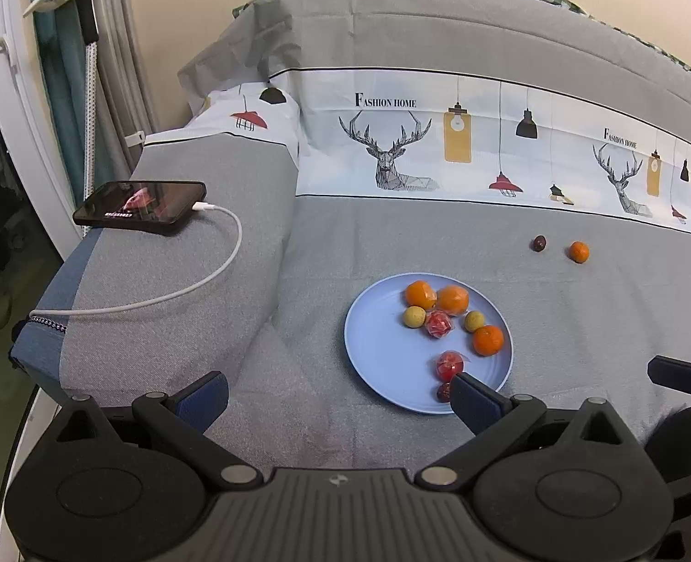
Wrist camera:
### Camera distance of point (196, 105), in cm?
The depth is 70.3 cm.

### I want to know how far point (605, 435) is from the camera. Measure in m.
It's 0.069 m away.

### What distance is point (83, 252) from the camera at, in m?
Estimated at 0.271 m.

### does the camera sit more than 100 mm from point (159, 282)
yes

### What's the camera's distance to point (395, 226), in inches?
Close to 22.0 in.

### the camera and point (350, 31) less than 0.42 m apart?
no

